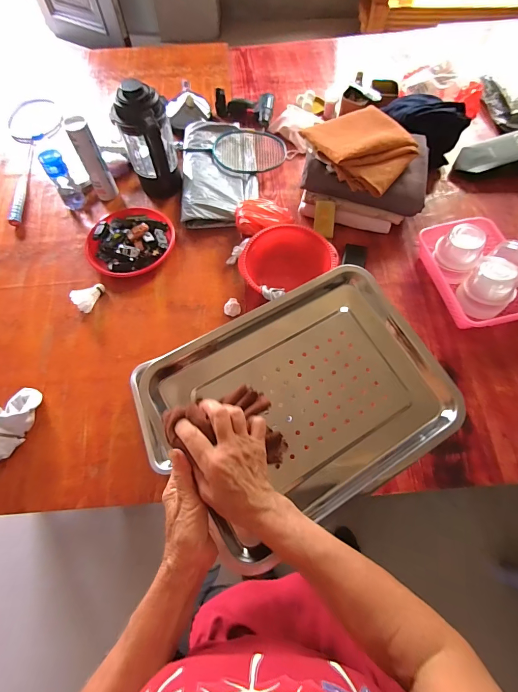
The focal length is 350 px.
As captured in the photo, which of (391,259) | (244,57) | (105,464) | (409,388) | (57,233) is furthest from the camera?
(244,57)

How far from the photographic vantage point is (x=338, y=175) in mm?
919

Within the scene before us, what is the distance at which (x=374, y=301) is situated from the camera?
1.605 feet

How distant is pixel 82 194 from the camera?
1121mm

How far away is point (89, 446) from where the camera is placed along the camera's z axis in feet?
2.586

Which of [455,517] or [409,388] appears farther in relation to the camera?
[455,517]

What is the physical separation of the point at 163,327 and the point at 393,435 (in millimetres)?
667

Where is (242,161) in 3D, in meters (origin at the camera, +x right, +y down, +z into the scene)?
(-0.054, -0.606, 1.156)

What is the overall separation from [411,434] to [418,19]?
8.321 feet

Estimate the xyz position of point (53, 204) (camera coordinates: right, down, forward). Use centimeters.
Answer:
(-66.1, -45.6, 113.0)

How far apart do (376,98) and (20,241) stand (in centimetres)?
123.7

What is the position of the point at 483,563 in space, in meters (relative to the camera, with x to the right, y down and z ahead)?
(0.782, 0.755, 1.221)

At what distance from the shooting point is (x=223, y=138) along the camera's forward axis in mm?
1181

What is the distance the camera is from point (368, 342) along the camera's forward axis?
0.476 m

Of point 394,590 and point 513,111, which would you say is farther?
point 513,111

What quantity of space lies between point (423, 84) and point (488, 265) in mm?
761

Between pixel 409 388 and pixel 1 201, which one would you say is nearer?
pixel 409 388

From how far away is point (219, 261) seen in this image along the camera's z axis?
1.008 m

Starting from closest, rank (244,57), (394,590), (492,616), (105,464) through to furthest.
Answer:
(394,590) < (105,464) < (492,616) < (244,57)

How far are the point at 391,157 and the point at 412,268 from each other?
29.3cm

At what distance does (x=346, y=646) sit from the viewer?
35.9cm

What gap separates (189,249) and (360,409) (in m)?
0.761

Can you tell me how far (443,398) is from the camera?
45.2cm
